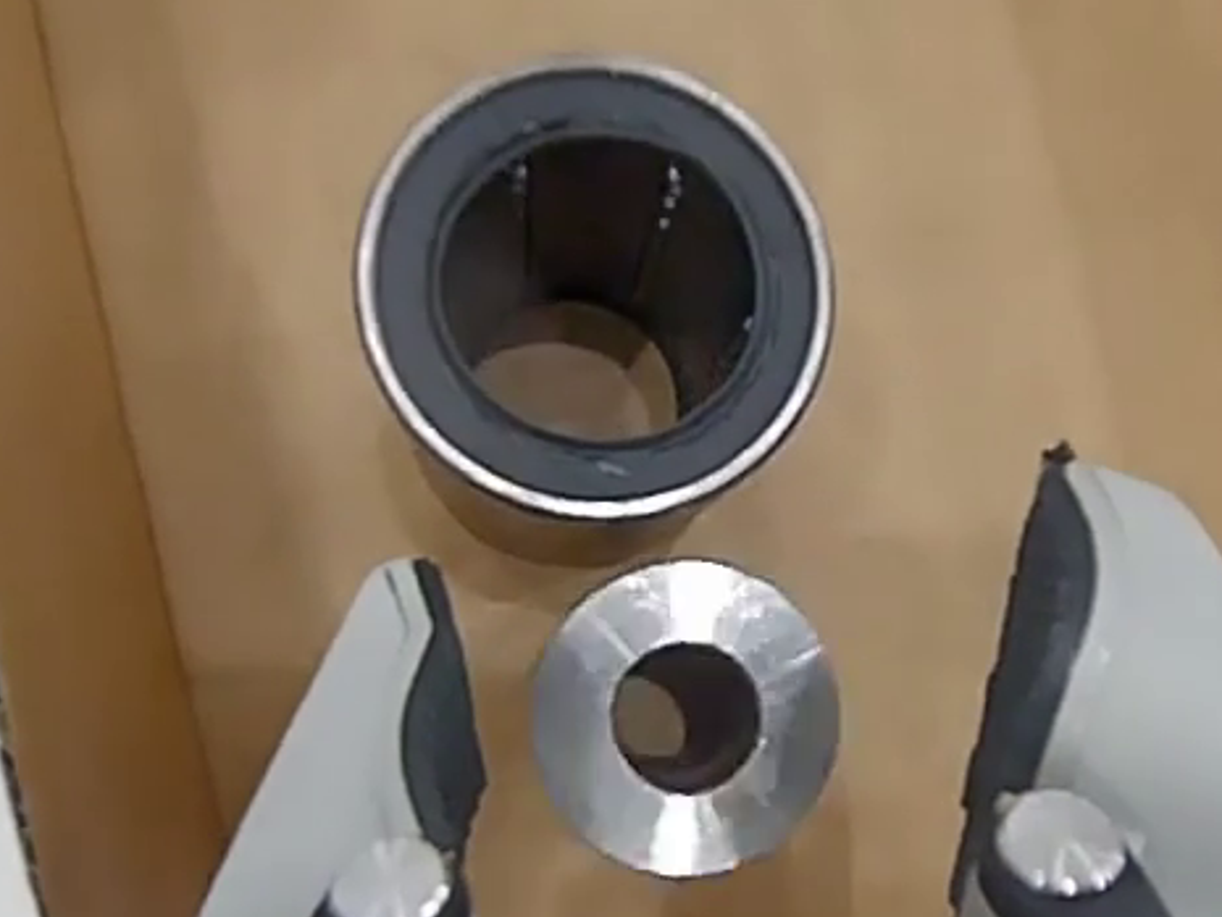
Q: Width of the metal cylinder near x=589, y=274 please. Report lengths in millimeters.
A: Around 50mm.
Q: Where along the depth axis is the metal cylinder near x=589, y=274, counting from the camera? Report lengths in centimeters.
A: Around 18.0cm.
